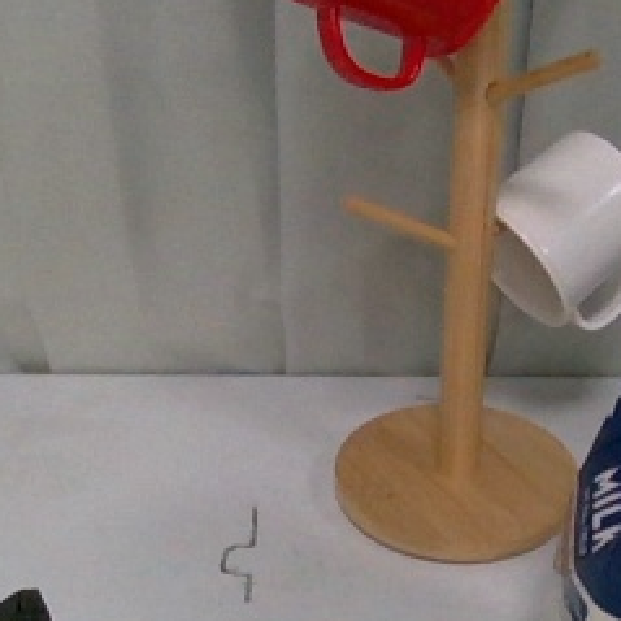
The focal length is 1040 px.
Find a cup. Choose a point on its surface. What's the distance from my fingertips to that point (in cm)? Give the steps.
Where the fingertips would meet: pixel (454, 603), depth ~ 10.2 cm
Cup: pixel (575, 211), depth ~ 46.7 cm
Forward = object depth - fingertip depth = 46.7 - 10.2 = 36.5 cm
Right of the fingertips ~ 8.6 cm
Down from the fingertips ~ -9.9 cm
Straight-line distance = sqrt(forward**2 + right**2 + down**2) = sqrt(36.5**2 + 8.6**2 + (-9.9)**2) = 38.8 cm
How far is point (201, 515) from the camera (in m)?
0.53
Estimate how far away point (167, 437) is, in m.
0.59
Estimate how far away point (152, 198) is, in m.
0.56
